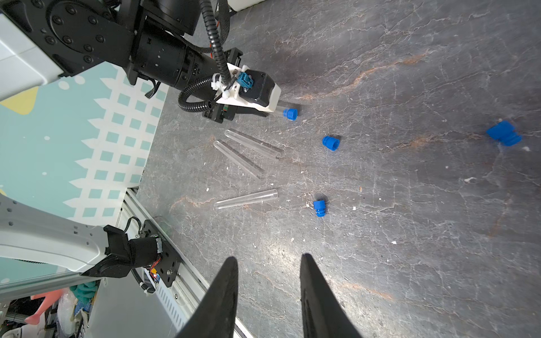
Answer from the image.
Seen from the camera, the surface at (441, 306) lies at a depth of 18.8 cm.
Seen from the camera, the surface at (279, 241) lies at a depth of 30.0 cm.
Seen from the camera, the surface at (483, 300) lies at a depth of 17.3 cm.
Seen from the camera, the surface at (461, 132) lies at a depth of 19.9 cm.
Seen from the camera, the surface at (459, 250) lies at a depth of 18.6 cm.
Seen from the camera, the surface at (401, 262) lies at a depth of 21.0 cm.
